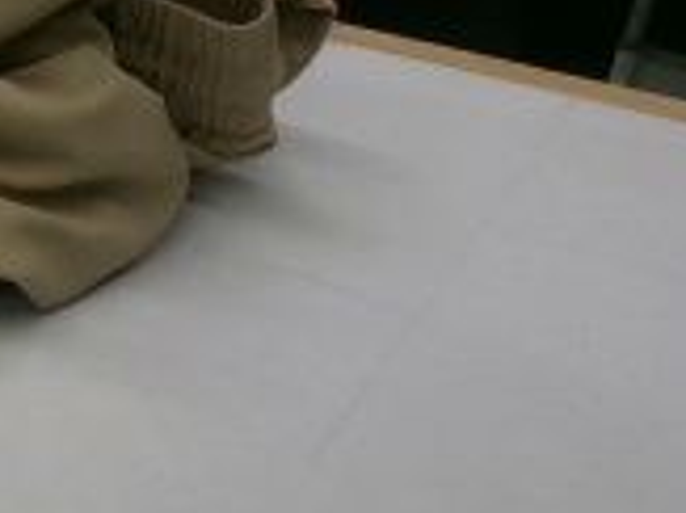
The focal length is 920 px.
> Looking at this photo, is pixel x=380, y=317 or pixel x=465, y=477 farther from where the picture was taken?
Pixel x=380, y=317.
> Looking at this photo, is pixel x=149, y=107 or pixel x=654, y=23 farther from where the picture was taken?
Pixel x=654, y=23.
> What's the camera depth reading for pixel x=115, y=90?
About 26.2 cm.
